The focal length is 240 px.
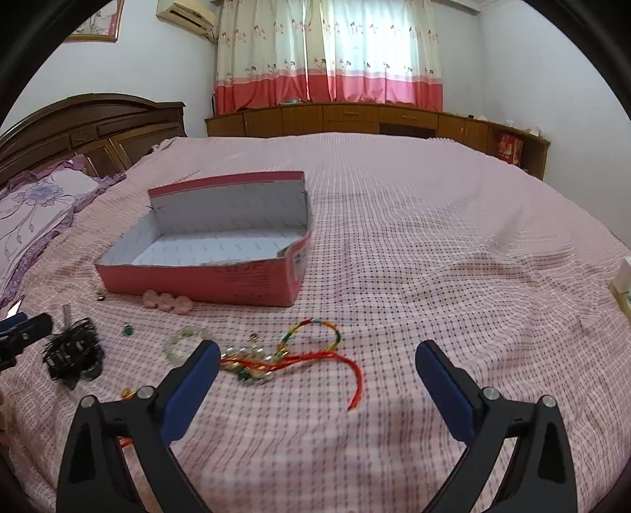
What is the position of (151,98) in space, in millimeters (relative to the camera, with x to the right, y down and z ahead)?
(-1158, -1233, 1053)

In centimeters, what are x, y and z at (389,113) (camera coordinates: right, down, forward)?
(67.2, -148.0, 180.9)

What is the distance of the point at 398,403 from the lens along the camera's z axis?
0.413 feet

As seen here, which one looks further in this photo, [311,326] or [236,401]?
[311,326]

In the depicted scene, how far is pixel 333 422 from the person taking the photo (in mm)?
115

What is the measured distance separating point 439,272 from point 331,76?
8.356 feet

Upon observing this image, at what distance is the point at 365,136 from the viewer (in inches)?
39.47

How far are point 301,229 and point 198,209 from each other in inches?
6.57

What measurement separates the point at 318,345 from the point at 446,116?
2513mm

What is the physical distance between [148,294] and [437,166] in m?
0.747

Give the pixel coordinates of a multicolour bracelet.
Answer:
[316, 332]

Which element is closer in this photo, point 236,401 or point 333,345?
point 236,401

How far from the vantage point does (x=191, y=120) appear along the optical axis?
1618 mm

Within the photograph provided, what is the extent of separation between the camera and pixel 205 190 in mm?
318

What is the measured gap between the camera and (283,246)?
0.304 m

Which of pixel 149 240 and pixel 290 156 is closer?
pixel 149 240

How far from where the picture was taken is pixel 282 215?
337mm

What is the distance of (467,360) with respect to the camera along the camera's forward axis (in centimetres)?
14.0
